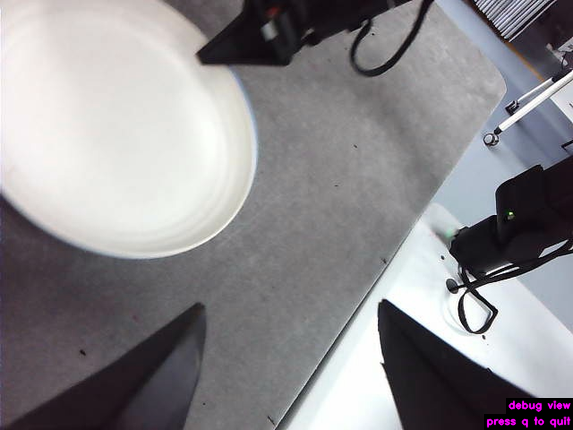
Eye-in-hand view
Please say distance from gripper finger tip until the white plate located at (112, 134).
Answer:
Around 249 millimeters
